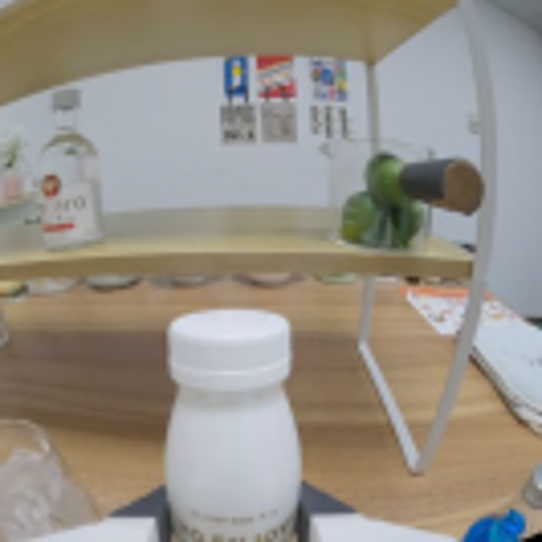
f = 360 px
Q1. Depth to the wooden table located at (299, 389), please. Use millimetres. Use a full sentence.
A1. The depth of the wooden table located at (299, 389) is 325 mm.

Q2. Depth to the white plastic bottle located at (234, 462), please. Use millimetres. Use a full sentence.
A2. The depth of the white plastic bottle located at (234, 462) is 86 mm.

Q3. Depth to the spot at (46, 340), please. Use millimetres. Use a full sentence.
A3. The depth of the spot at (46, 340) is 400 mm.

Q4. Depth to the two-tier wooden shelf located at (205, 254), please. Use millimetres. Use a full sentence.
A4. The depth of the two-tier wooden shelf located at (205, 254) is 166 mm.

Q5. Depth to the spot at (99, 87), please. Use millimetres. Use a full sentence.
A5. The depth of the spot at (99, 87) is 1744 mm.

